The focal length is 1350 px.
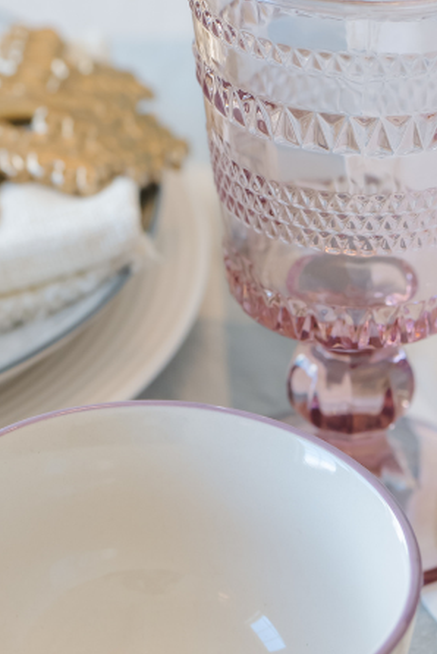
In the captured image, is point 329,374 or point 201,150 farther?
point 201,150

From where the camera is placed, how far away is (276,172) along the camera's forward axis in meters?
0.38

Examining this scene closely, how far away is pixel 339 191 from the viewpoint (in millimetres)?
369

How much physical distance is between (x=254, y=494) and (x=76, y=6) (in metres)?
0.39

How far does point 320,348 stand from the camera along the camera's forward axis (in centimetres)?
41

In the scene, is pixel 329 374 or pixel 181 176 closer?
pixel 329 374

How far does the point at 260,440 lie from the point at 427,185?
3.2 inches

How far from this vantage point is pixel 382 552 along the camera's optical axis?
332mm

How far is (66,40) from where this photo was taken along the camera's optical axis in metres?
0.54

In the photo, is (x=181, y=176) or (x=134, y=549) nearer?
(x=134, y=549)

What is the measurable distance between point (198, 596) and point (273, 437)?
51 millimetres

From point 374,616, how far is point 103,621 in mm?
77

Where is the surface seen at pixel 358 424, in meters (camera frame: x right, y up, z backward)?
(0.04, -0.03, -0.43)

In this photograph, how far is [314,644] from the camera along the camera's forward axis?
0.35 m

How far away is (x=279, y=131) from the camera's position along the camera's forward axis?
36 cm

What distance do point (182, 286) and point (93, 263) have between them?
0.06 meters

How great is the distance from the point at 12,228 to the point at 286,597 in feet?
0.49

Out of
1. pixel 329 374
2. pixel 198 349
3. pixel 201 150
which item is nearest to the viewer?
pixel 329 374

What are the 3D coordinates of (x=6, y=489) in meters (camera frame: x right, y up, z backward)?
(-0.06, -0.04, -0.35)

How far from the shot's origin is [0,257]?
422 millimetres

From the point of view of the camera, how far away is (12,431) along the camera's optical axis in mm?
351

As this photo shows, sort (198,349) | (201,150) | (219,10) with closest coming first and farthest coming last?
1. (219,10)
2. (198,349)
3. (201,150)

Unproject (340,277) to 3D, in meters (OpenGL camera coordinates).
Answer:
(0.04, 0.01, -0.41)
